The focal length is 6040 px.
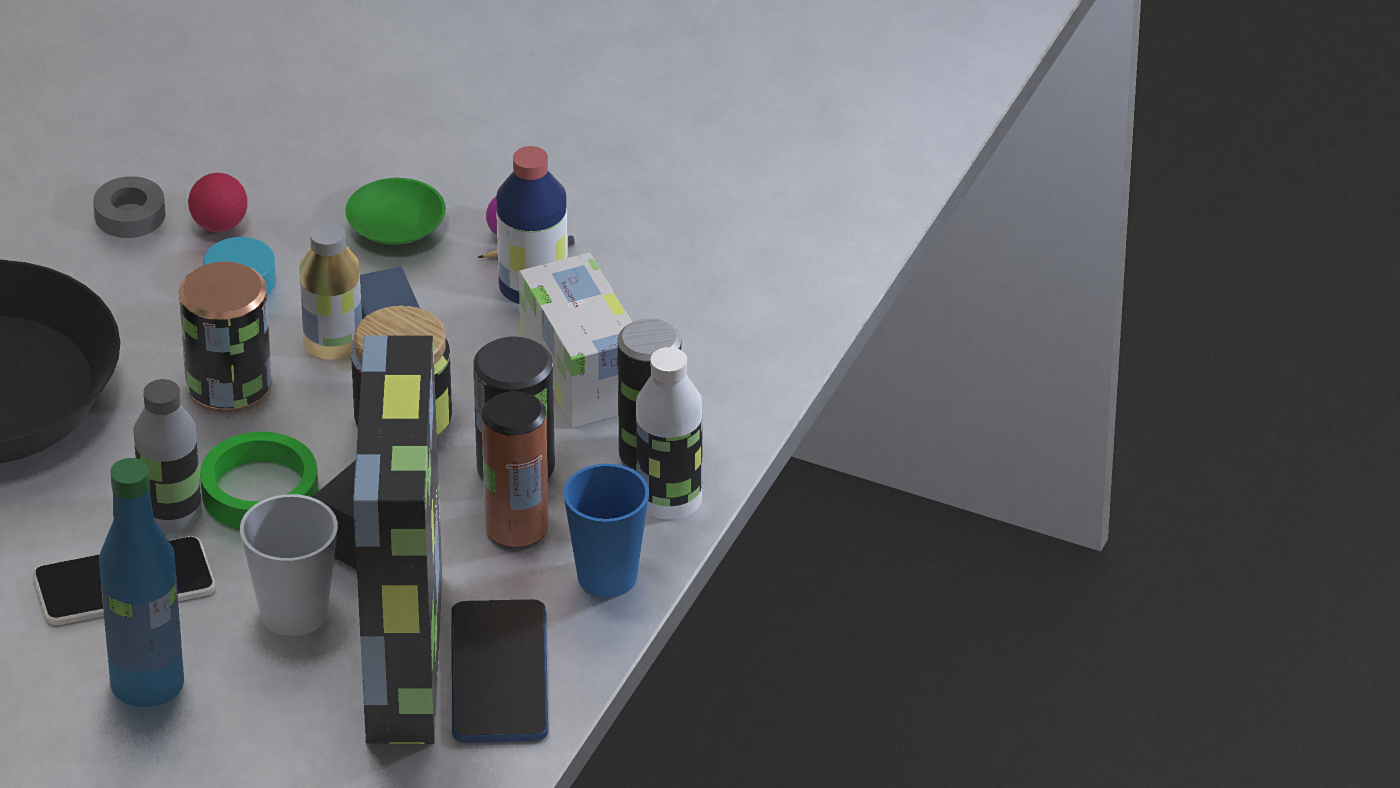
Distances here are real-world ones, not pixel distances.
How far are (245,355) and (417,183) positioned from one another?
1.028 feet

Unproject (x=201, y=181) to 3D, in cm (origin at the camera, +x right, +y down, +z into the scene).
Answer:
(-43.7, -18.6, 529.9)

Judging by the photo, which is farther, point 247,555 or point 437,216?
point 437,216

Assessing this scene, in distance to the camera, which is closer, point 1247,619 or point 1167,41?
point 1247,619

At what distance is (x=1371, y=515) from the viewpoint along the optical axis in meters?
6.216

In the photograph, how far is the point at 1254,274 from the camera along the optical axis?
6.502 metres

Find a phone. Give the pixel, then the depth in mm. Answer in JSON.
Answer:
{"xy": [499, 671], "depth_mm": 4897}

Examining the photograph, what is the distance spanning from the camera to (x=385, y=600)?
4.740 m

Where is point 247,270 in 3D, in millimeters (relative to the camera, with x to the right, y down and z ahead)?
(-383, -105, 5115)

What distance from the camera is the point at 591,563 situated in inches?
194.72

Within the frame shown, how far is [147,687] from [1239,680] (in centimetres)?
153.0

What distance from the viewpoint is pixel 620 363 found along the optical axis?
5020 mm

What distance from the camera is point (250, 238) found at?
17.315 feet

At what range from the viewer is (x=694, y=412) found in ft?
16.340

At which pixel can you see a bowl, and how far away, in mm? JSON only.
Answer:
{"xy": [395, 210], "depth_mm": 5339}

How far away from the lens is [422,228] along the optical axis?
5320mm

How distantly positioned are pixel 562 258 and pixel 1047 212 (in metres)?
0.827

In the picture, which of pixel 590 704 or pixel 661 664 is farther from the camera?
pixel 661 664

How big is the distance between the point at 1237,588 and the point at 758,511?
499mm
